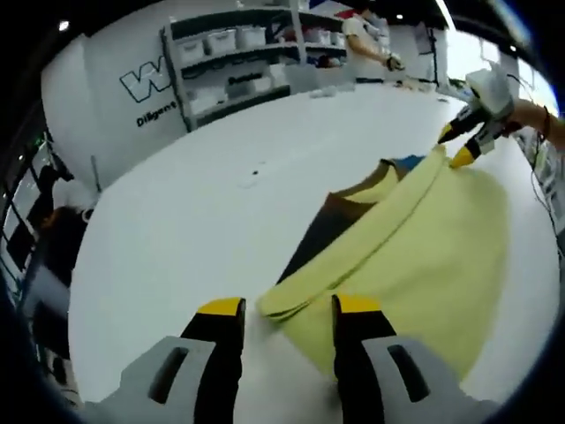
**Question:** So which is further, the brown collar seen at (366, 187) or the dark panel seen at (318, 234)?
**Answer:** brown collar

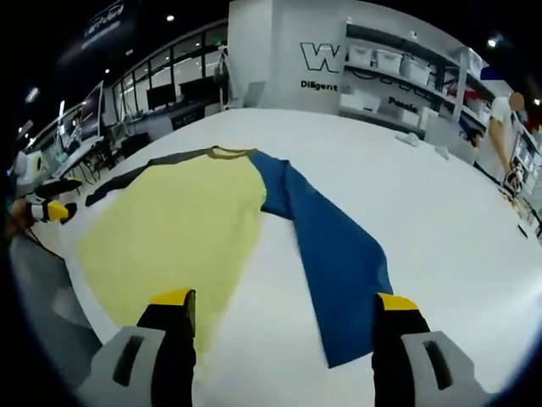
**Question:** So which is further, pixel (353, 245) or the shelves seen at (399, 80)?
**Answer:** shelves seen at (399, 80)

